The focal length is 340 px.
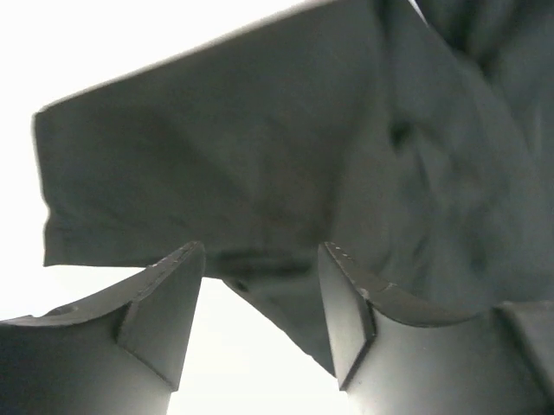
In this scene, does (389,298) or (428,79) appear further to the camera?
(428,79)

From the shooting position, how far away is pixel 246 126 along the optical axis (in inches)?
8.37

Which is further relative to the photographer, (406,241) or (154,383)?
(406,241)

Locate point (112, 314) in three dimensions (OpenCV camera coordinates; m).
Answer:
(-0.035, 0.021, 0.069)

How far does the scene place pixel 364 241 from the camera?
25.3 cm

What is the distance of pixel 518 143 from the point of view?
262mm

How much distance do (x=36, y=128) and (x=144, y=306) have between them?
172 mm

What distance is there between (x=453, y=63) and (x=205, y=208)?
197 mm

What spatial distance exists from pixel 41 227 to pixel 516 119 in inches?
13.72

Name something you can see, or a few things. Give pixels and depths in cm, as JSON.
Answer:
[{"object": "leg hem", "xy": [50, 190], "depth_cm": 20.2}]

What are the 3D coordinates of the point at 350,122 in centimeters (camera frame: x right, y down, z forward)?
(4.7, -6.0, 22.5)

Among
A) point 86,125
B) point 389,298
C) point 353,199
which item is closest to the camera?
point 389,298

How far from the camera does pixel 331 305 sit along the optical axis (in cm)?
12.4

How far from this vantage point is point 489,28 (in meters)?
0.23

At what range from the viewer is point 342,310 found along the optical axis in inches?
4.10

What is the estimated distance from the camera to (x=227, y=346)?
27.3cm

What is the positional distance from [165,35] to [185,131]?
0.06m

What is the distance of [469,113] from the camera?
0.813 ft
